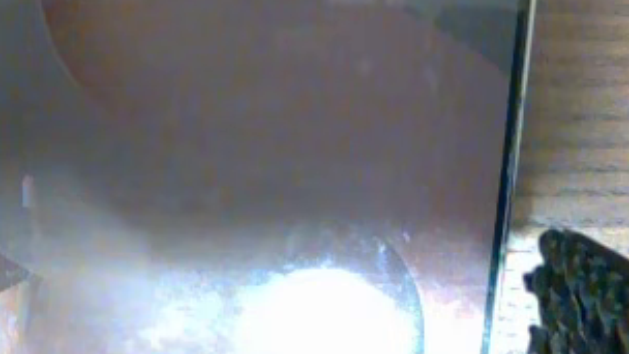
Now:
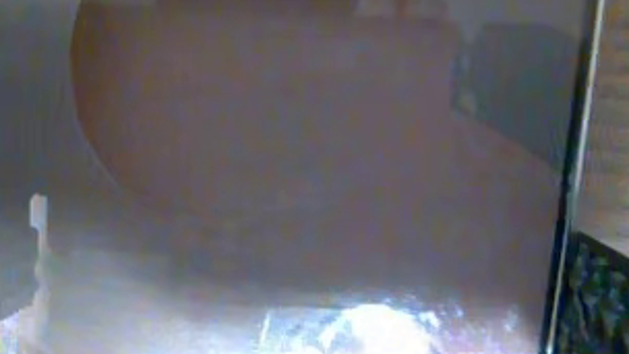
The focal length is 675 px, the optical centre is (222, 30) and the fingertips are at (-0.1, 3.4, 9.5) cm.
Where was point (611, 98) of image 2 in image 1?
[556, 12]
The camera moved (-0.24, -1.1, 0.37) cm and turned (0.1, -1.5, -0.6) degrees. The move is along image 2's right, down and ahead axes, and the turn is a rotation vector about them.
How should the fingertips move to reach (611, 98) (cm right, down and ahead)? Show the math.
In image 1: (556, 12)
Lens distortion: small
Without the rotation = (556, 12) rotated by (-0.1, 1.5, 0.6) degrees = (578, 17)
Disparity in y = 17 - 98 = -81 px
Pixels from centre = 17 - 30 = -13 px
Depth = (focal length * move down - pixels from centre * move ahead) / disparity = (675 * (-1.1) - (-13) * 0.37) / (-81) = (-742.5 - (-4.81)) / (-81) = -737.69 / (-81) = 9.1 cm
Right of the camera = (x - centre x) * depth / focal length = (611 - 222) * 9.1 / 675 = 5.2 cm
Down from the camera = (y - centre y) * depth / focal length = (98 - 30) * 9.1 / 675 = 0.9 cm
Offset = (right, down, depth) - fingertips = (5.2, 0.9, 9.1) - (-0.1, 3.4, 9.5) = (5.3, -2.5, -0.4) cm
Between the fingers? no
